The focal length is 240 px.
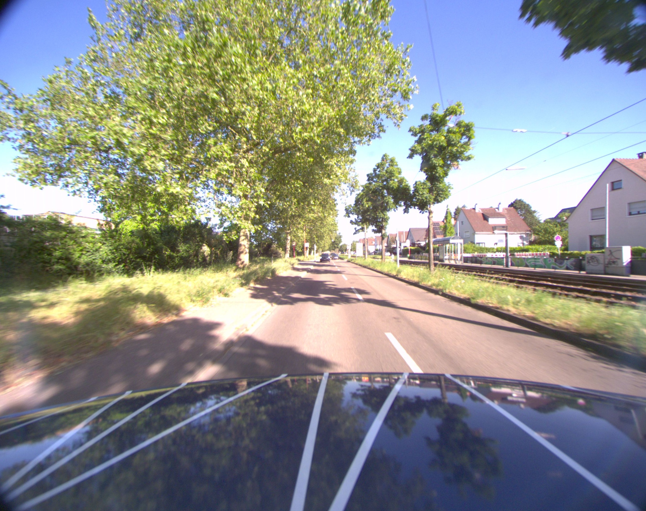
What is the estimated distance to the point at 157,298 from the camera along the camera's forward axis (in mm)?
6001

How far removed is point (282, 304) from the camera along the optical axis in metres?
7.92

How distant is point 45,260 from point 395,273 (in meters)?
16.6

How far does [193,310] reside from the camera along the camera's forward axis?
6422 millimetres

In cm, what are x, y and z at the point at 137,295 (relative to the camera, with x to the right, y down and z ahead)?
(-420, 91, 543)

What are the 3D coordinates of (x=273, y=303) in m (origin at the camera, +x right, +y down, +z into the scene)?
(-1.61, 1.57, 7.83)

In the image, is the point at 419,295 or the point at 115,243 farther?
the point at 115,243

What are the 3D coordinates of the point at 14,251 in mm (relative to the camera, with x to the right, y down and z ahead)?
(-11021, -156, 8628)

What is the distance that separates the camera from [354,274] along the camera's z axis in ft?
59.4

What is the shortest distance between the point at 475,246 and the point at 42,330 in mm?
55422

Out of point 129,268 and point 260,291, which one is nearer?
point 260,291

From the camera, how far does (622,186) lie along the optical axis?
23961 mm

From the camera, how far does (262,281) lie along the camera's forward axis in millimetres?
13060

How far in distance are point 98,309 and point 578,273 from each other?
68.5ft

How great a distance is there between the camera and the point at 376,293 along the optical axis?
9.73 metres

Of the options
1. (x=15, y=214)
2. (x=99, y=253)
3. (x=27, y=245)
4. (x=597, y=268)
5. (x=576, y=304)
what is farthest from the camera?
(x=597, y=268)

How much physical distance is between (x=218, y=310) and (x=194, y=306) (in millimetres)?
622

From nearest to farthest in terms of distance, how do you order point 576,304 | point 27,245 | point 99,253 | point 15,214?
point 576,304 < point 15,214 < point 27,245 < point 99,253

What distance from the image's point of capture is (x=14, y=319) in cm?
480

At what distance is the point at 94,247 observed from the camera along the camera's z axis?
11.2m

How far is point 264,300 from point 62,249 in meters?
9.02

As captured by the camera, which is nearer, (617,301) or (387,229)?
(617,301)

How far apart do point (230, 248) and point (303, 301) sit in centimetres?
2045
